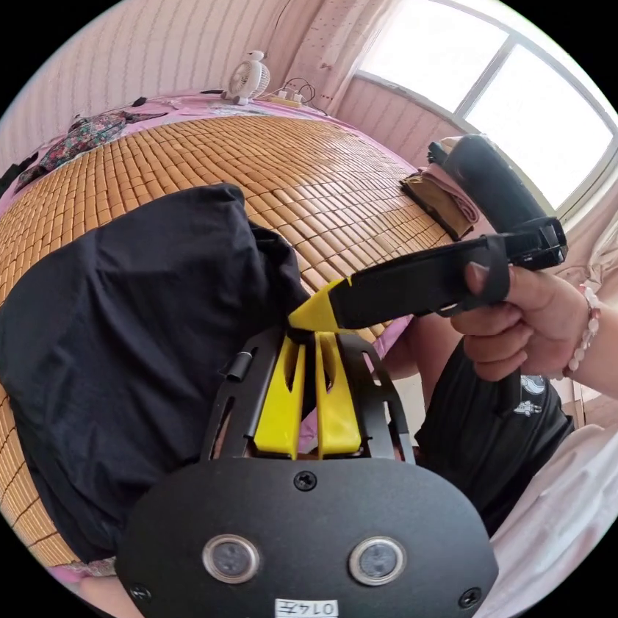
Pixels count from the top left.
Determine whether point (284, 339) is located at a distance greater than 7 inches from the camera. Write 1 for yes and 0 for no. 0
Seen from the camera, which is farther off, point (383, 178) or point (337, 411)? Point (383, 178).
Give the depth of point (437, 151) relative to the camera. Approx. 17.2 inches.
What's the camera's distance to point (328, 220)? Approx. 11.3 inches.
